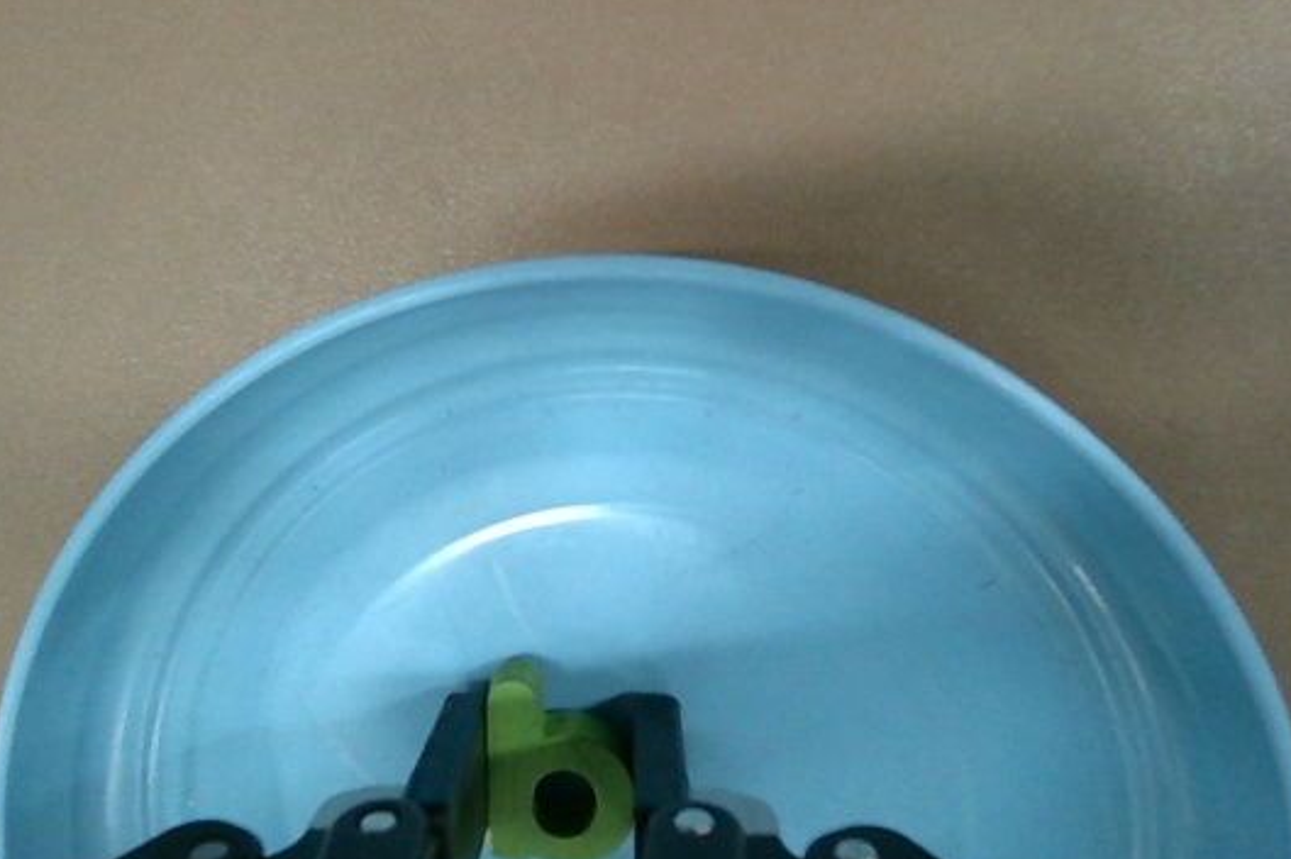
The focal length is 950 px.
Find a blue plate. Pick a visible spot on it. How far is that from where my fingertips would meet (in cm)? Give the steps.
Where the fingertips would meet: pixel (558, 785), depth ≈ 16.4 cm
Blue plate: pixel (716, 484), depth ≈ 15.2 cm
Forward = object depth - fingertip depth = 15.2 - 16.4 = -1.2 cm
Right of the fingertips ≈ 2.6 cm
Down from the fingertips ≈ -5.3 cm
Total distance = √(forward² + right² + down²) = √((-1.2)² + 2.6² + (-5.3)²) = 6.0 cm
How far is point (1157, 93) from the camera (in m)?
0.14
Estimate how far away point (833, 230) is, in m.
0.15
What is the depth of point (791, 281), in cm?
12.3
